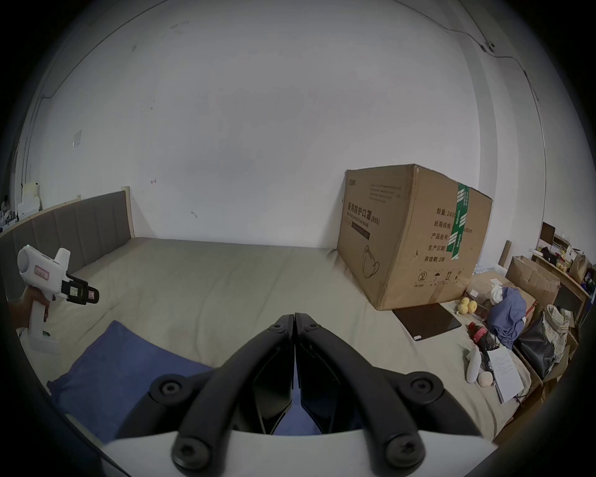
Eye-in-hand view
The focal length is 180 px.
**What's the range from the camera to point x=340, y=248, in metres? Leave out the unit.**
1.048

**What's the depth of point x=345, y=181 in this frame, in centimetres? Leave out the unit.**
100.0

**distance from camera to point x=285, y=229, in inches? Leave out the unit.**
42.1

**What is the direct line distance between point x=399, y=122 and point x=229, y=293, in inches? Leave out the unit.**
53.4

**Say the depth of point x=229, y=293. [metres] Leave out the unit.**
0.577

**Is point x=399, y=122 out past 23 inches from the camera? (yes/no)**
yes

